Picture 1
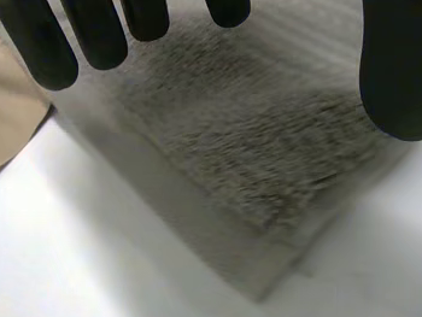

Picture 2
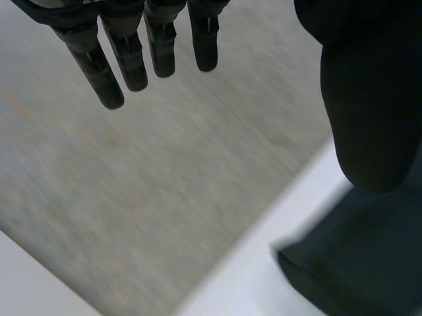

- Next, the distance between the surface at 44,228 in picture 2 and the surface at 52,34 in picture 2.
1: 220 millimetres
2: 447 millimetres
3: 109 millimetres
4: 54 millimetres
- 2: 447 millimetres
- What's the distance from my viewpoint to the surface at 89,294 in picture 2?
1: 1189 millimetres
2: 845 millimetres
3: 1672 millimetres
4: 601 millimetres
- 4: 601 millimetres
